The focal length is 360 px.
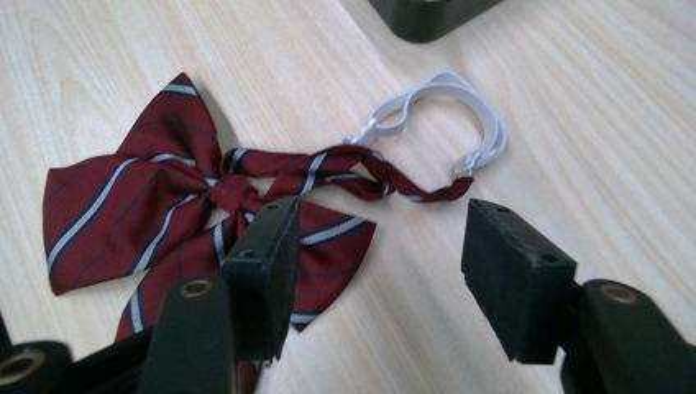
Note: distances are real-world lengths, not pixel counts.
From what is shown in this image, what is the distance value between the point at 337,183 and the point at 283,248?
0.084 metres

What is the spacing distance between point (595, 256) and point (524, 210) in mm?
37

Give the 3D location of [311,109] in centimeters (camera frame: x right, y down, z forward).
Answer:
(-1.8, -4.4, 18.1)

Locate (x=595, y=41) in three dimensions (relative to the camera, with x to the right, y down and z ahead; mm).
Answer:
(130, -82, 186)

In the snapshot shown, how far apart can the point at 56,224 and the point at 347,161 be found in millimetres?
134

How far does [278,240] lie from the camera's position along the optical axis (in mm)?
80

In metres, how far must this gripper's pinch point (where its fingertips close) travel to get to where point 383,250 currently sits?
0.057

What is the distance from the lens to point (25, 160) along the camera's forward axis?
179 millimetres

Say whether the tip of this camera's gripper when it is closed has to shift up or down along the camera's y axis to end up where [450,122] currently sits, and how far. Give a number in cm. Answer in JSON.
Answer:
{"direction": "up", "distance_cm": 4.4}

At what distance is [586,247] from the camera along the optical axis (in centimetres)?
16.4

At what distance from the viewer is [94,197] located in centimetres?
16.3

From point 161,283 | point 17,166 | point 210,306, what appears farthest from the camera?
point 17,166

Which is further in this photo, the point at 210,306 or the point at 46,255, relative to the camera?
the point at 46,255

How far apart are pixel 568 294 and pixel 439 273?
95 mm

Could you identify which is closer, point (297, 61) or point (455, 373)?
point (455, 373)

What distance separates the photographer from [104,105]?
0.184 metres

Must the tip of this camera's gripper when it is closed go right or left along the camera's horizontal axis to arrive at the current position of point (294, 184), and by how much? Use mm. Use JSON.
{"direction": "left", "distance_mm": 32}

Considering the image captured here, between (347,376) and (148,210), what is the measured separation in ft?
0.376

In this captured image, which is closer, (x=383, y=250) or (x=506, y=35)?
(x=383, y=250)

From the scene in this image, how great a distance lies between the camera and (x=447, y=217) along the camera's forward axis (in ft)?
0.550

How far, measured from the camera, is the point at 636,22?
187mm

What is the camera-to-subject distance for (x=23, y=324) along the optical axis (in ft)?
0.532

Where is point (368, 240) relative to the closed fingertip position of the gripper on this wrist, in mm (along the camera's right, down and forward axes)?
(0, 13, 44)

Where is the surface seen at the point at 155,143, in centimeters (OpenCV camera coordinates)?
(-9.3, -2.6, 17.2)

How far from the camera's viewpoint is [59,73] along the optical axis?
7.42 inches

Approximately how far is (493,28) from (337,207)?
0.127 m

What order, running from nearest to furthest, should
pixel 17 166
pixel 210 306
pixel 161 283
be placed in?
pixel 210 306
pixel 161 283
pixel 17 166
